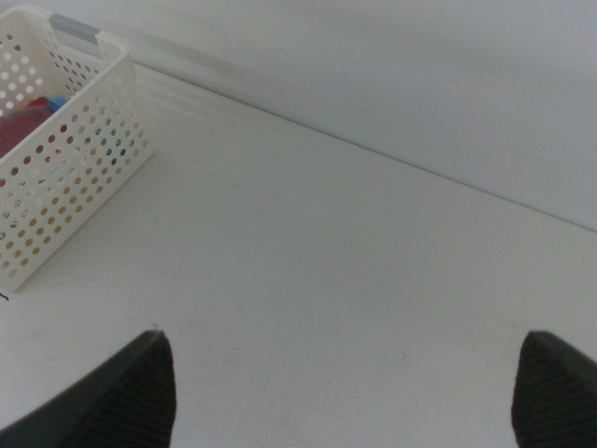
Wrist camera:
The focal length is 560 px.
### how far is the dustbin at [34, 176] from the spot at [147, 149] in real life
17.3cm

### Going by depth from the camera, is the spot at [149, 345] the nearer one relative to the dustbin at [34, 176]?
yes

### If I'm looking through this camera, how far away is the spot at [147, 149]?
69.6cm

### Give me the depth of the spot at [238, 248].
61.4cm

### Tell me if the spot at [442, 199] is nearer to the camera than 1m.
yes

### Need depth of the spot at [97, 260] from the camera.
61.8cm

